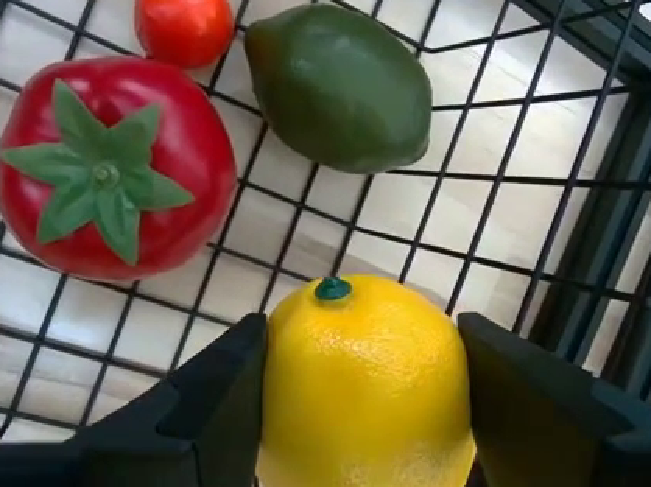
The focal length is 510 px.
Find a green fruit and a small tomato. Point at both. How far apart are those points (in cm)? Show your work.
Green fruit: pixel (337, 84), depth ≈ 16.6 cm
Small tomato: pixel (184, 17), depth ≈ 16.9 cm
Difference in the image plane ≈ 5.6 cm
Depth difference = 16.9 - 16.6 = 0.3 cm
Total distance = sqrt(difference in the image plane^2 + depth difference^2) = sqrt(5.6^2 + 0.3^2) = 5.6 cm
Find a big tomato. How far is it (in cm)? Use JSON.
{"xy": [112, 165], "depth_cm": 13.2}
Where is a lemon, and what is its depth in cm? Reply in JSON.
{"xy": [363, 386], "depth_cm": 8.9}
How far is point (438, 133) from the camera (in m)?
0.232
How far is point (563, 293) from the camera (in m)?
0.252
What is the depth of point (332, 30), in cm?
16.7
